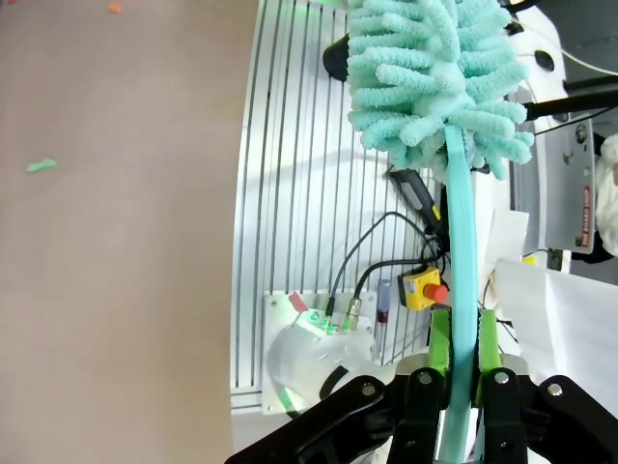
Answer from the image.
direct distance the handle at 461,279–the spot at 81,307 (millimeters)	380
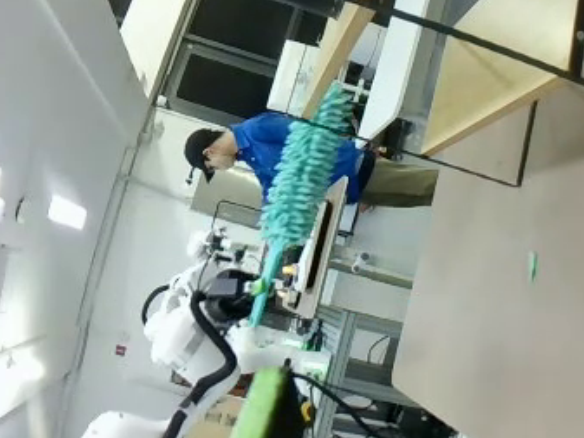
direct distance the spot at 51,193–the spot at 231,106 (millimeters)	1985
